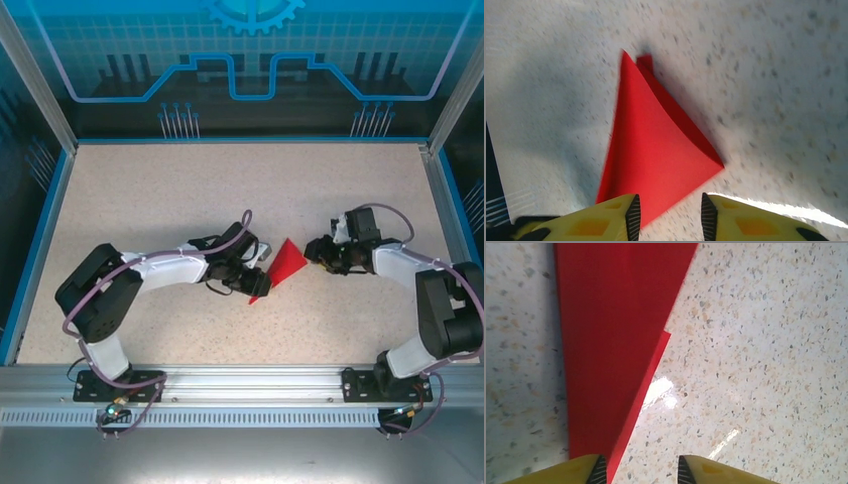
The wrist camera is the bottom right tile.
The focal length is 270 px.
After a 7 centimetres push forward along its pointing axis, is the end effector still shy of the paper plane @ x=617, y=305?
Nope.
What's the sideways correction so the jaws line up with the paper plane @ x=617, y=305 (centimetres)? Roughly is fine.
Left 1 centimetre.
